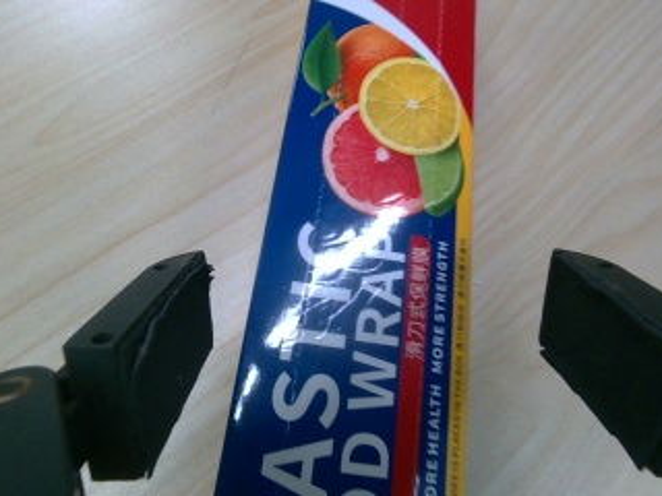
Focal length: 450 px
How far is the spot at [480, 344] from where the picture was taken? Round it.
Depth: 16 cm.
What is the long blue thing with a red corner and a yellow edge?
It is a box of plastic food wrap.
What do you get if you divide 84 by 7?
Dividing 84 by 7 gives 12.
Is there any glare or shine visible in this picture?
Yes, bright glare on the packaging.
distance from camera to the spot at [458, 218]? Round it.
It's roughly 11 cm from the lens.
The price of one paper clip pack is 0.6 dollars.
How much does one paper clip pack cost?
One paper clip pack costs 0.6 dollars.
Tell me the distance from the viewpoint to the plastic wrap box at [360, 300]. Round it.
Roughly 10 cm from the viewpoint.
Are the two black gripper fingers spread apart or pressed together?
The gripper fingers are spread apart.
